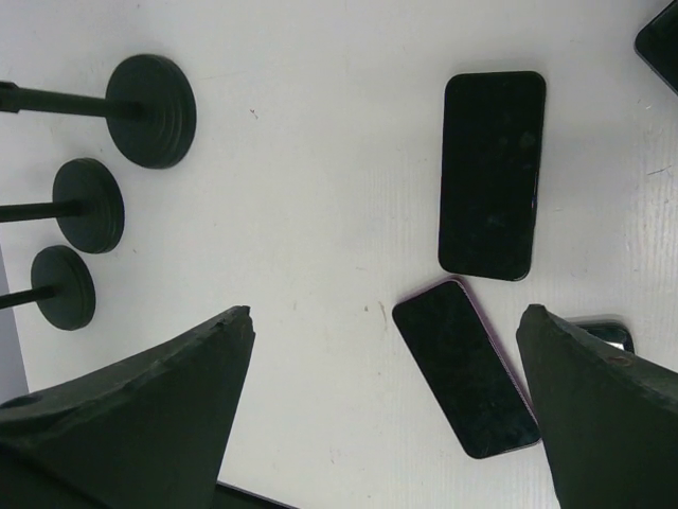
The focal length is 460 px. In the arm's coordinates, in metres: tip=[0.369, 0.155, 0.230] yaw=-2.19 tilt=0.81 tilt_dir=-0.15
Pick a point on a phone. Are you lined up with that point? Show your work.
Phone: at (440, 326)
Where the gripper would land if it went straight down: (513, 237)
Gap right in the image: about -0.056 m
Gap up in the image: about -0.075 m
Image right, in the arm's axes = (cos(yaw), sin(yaw)) = (cos(-2.19), sin(-2.19)) = (-0.580, -0.814)
Image up, in the arm's axes = (-sin(yaw), cos(yaw)) = (0.814, -0.580)
Move = gap right * image right + gap up * image up = -0.056 * (-0.580, -0.814) + (-0.075) * (0.814, -0.580) = (-0.029, 0.089) m
Target = tip + move = (0.369, 0.155) + (-0.029, 0.089) = (0.340, 0.244) m
Length of the move = sqrt((-0.029)^2 + 0.089^2) = 0.094 m
Lined up (within 0.02 m)? 0.094 >= 0.02, so no
